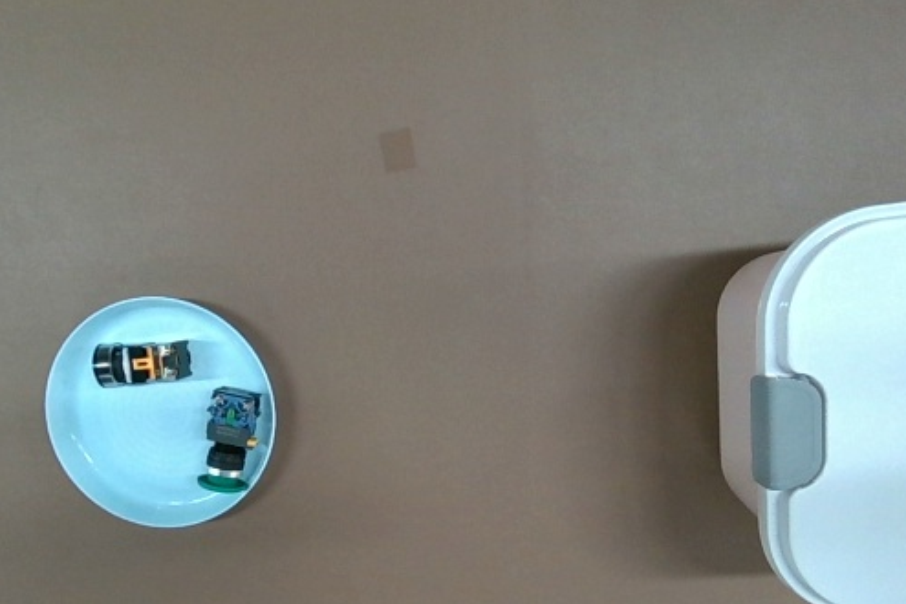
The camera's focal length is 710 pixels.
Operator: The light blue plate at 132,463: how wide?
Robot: 7.3 in
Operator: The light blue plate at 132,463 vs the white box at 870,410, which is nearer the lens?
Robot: The white box
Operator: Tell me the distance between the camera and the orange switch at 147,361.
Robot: 21.0 in
